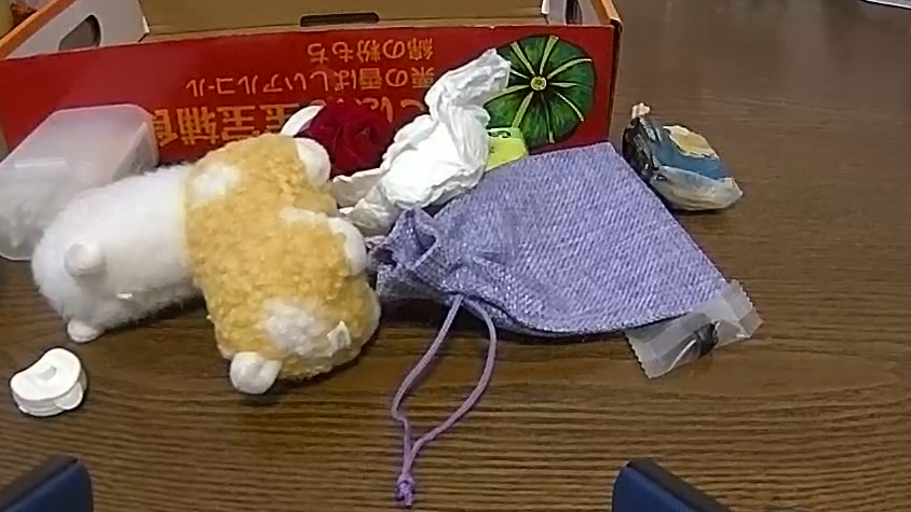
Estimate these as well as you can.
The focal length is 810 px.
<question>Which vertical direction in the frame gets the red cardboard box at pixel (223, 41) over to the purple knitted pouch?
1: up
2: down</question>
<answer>2</answer>
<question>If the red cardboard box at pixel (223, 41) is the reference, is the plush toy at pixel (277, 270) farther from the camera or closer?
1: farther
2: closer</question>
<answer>2</answer>
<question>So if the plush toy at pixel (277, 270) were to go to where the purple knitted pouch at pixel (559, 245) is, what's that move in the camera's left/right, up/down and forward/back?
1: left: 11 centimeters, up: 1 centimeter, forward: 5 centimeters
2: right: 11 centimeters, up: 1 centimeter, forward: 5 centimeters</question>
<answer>2</answer>
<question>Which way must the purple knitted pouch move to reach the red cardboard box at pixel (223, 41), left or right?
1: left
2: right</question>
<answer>1</answer>
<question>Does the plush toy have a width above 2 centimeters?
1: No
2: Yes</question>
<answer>2</answer>
